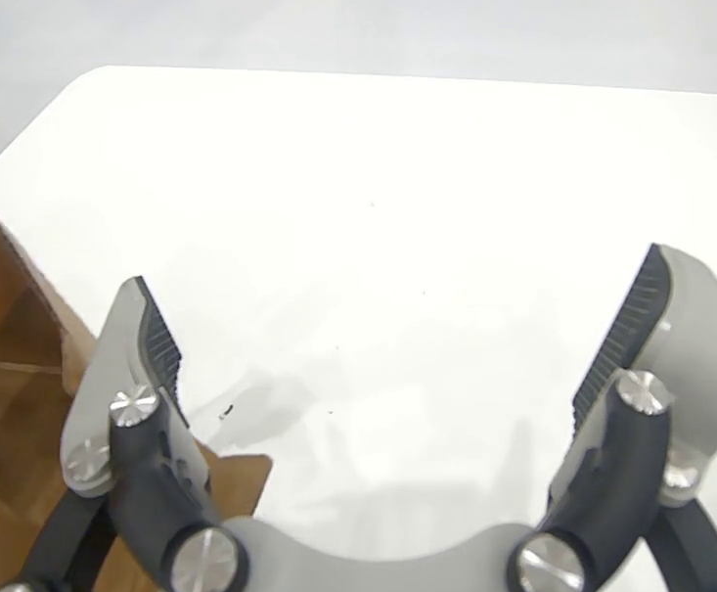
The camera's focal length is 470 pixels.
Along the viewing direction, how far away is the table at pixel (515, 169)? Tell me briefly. Maybe 41.0 centimetres.
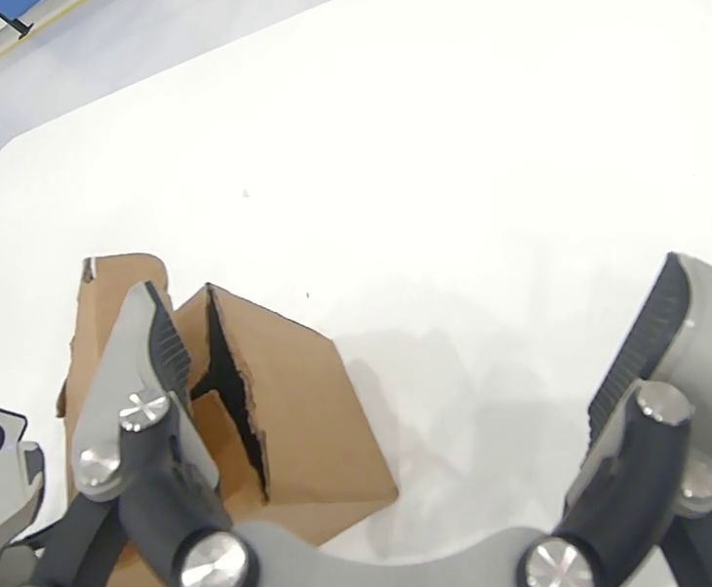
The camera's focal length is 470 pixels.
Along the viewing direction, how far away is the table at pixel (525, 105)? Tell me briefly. Maybe 23.7 centimetres.
